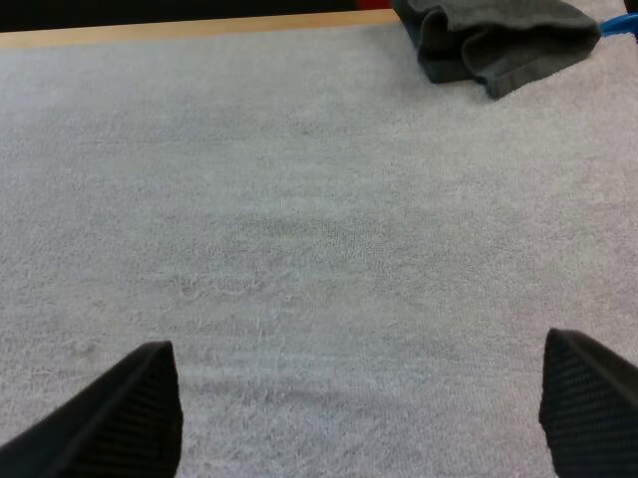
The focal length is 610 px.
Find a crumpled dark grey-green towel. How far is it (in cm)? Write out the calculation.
Position in the image: (498, 40)
Edge pixels: (417, 49), (591, 49)
Size in the image = 591 - 417 = 174 px
Real size ~ 16.2 cm
Distance = focal length * real size / size in the image = 610 * 16.2 / 174 = 56.8 cm
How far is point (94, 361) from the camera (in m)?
0.404
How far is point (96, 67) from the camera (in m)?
0.687
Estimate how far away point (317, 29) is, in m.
0.677
